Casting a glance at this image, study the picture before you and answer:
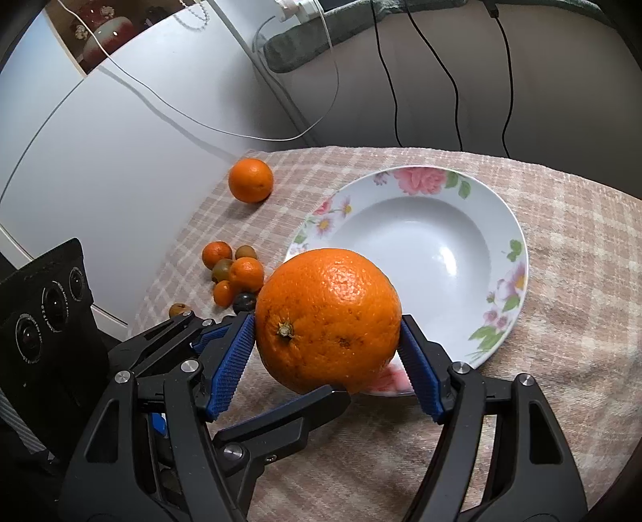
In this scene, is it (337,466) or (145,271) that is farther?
(145,271)

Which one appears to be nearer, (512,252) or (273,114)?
(512,252)

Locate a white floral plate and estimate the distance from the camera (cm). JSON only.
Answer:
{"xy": [441, 248], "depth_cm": 17.1}

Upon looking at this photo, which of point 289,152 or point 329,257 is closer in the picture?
point 329,257

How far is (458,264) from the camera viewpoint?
0.157m

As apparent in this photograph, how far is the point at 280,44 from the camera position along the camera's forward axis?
0.355m

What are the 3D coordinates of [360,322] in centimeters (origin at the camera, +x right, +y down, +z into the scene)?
(1.4, 2.6, 9.0)

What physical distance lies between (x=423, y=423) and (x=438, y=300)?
82 mm

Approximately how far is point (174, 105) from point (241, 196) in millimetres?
273

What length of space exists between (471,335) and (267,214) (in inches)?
10.81

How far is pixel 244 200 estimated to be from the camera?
1.093 feet

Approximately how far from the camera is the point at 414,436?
0.112 meters

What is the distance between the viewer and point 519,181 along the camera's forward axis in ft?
0.567

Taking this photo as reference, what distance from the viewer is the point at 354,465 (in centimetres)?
11.3

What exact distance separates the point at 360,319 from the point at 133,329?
0.445m

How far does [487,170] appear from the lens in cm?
19.8

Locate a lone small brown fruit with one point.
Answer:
(179, 310)

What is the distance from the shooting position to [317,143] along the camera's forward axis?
1.931ft

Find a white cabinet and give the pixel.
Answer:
(100, 160)

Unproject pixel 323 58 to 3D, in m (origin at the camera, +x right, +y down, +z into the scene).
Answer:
(0.000, -0.352, 0.345)

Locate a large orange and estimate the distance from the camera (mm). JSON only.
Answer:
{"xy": [327, 319], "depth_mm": 90}
